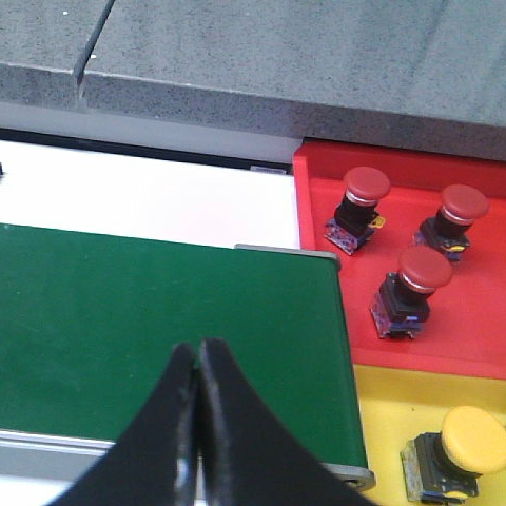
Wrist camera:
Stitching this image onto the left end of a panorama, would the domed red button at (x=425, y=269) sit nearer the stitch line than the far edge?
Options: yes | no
yes
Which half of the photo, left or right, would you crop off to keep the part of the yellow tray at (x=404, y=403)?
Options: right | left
left
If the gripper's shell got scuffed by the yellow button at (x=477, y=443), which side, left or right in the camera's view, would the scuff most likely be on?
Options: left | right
right
